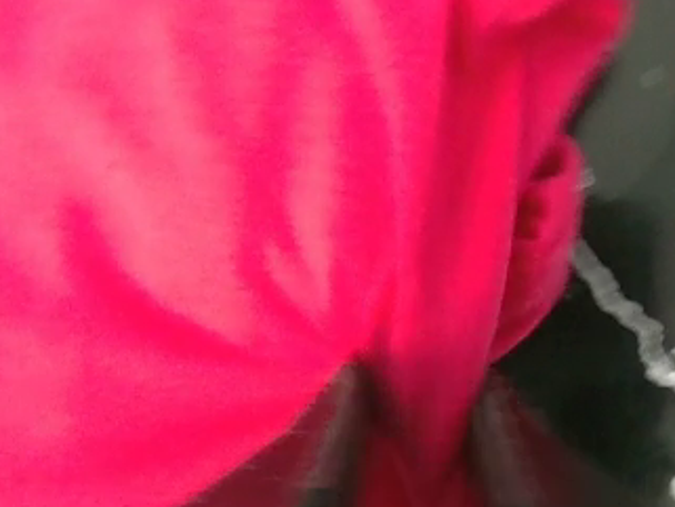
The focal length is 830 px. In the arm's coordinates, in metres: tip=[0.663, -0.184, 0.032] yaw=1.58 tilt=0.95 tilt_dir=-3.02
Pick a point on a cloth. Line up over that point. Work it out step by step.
Cloth: pixel (101, 179)
Spot straight below the gripper: (415, 385)
Offset right in the picture: about -0.053 m
Offset up in the picture: about 0.037 m
Picture right, in the arm's axes = (cos(yaw), sin(yaw)) = (cos(1.58), sin(1.58)) = (-0.009, 1.000)
Picture up, in the arm's axes = (-sin(yaw), cos(yaw)) = (-1.000, -0.009)
Move = offset right * picture right + offset up * picture up = -0.053 * (-0.009, 1.000) + 0.037 * (-1.000, -0.009) = (-0.037, -0.053) m
New position = tip + move = (0.663, -0.184) + (-0.037, -0.053) = (0.626, -0.237) m
Length of the move = sqrt((-0.037)^2 + (-0.053)^2) = 0.065 m
Already lined up (within 0.02 m)? 0.065 >= 0.02, so no
